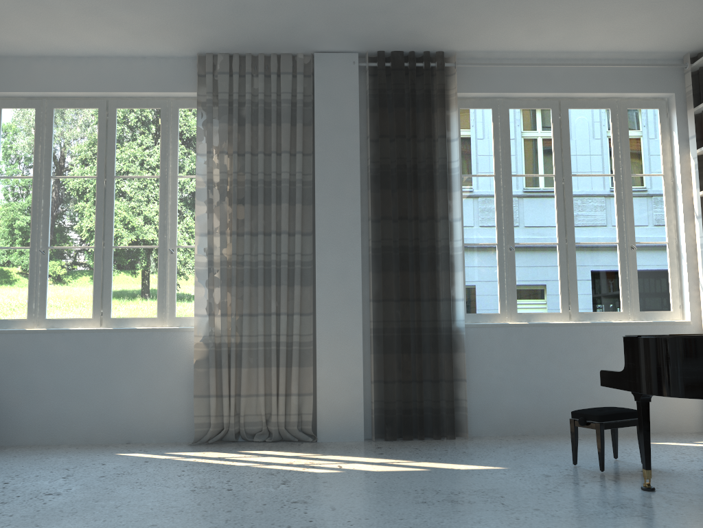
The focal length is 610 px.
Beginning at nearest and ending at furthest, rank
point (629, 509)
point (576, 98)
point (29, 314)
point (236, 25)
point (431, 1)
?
1. point (629, 509)
2. point (431, 1)
3. point (236, 25)
4. point (29, 314)
5. point (576, 98)

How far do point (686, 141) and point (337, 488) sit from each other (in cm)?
428

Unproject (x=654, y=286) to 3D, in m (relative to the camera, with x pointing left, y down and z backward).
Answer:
(-2.63, 0.13, -5.28)

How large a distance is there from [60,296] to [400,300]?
2.83 metres

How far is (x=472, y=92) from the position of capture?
5293 millimetres

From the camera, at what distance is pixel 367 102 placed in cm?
514

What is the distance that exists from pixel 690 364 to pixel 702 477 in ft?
3.43

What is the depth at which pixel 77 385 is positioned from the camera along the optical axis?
492cm

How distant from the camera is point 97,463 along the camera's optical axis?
13.6 feet

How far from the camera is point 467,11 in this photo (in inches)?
179

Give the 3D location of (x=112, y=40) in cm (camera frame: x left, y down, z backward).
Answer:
(193, -187, -492)

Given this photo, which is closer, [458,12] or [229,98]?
[458,12]

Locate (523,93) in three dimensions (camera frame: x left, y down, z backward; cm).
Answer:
(-150, -156, -531)

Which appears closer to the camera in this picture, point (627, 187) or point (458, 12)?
point (458, 12)

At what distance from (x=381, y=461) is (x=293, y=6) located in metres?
3.28

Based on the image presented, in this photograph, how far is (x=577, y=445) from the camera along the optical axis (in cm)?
385

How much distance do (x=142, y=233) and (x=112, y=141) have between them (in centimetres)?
84

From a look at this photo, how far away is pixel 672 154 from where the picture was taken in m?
5.41

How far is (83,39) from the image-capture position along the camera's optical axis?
490cm

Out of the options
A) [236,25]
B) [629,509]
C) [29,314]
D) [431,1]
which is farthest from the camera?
[29,314]

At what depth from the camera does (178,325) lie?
16.7 ft

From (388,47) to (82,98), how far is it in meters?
2.68
